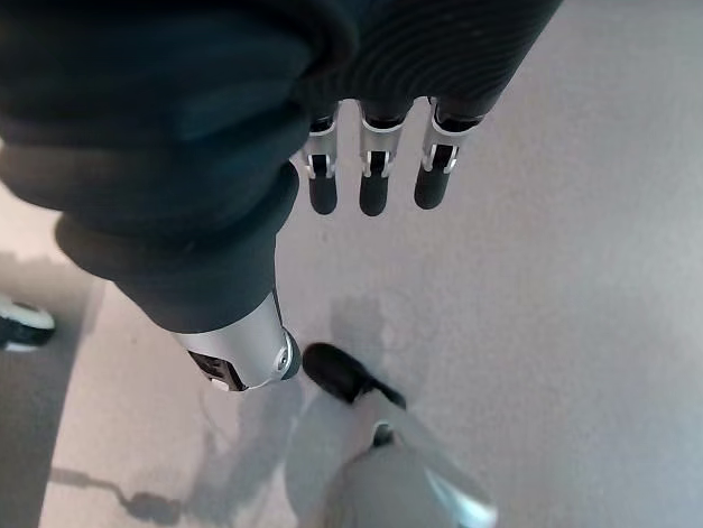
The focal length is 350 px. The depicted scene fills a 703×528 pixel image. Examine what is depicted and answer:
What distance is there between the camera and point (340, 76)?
0.083 meters

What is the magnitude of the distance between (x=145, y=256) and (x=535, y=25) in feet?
0.329

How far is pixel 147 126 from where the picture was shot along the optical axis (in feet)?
0.198

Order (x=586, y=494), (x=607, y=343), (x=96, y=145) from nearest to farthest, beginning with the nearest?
(x=96, y=145)
(x=586, y=494)
(x=607, y=343)

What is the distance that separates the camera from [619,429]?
23.37 inches

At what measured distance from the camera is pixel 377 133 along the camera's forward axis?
0.526ft

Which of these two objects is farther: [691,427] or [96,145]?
[691,427]

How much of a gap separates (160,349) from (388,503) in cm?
54.3

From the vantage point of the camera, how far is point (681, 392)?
60.9 cm

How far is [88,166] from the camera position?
6.4 centimetres

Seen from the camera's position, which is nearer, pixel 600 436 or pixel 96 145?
pixel 96 145

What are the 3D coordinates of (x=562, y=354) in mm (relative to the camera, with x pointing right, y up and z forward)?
(361, -157, 622)

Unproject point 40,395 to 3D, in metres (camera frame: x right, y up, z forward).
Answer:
(-0.550, -0.232, 0.592)

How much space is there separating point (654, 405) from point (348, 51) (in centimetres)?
78.7

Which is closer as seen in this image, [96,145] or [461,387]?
[96,145]

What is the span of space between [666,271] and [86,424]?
3.473 feet

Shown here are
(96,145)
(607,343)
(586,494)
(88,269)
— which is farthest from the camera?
(607,343)

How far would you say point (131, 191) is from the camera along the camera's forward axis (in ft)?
0.220

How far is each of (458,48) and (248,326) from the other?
0.376 feet

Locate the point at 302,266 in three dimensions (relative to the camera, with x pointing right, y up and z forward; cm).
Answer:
(-9.2, -0.4, 65.5)

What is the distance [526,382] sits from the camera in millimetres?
609

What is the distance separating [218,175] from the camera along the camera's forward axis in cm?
7.1

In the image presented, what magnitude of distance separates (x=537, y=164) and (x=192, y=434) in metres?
0.799
